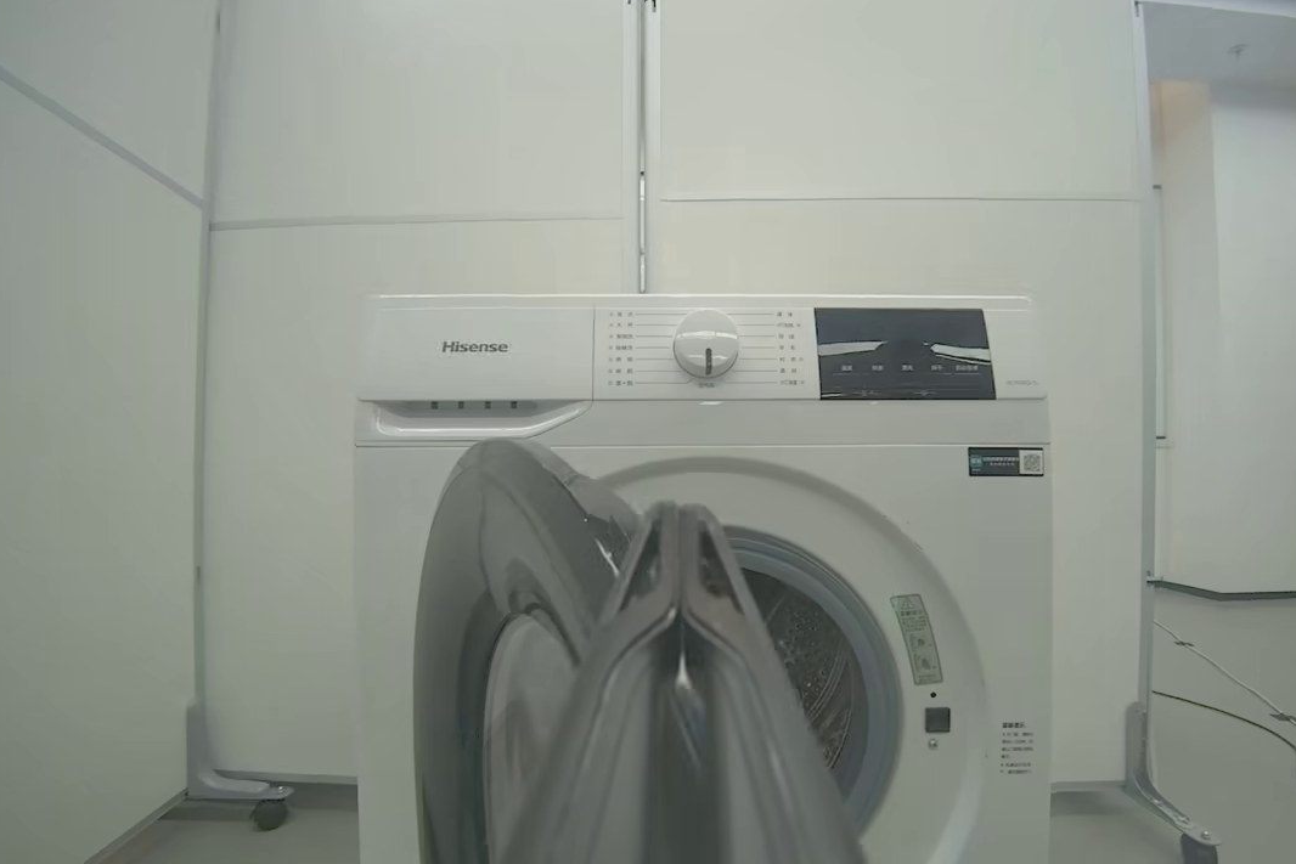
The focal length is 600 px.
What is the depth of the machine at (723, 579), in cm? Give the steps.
True size ≈ 52.5 cm
Edge pixels: (355, 579), (1049, 579)
Size in the image = 1049 - 355 = 694 px
Depth = focal length · true size / size in the image = 600 · 52.5 / 694 = 45.4 cm
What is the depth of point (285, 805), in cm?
101.9
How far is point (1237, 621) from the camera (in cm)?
213.5
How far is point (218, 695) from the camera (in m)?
1.006
